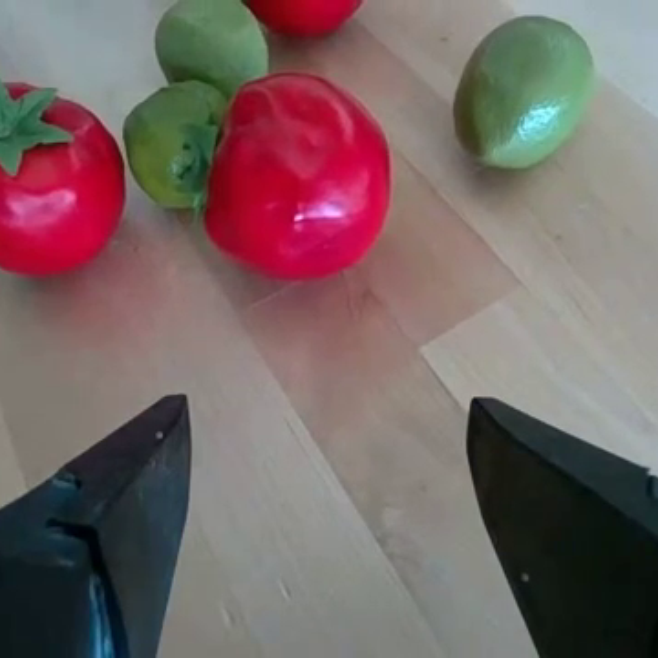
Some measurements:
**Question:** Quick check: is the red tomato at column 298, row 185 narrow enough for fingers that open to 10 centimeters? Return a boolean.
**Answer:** true

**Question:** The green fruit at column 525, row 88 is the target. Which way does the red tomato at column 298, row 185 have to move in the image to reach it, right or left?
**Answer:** right

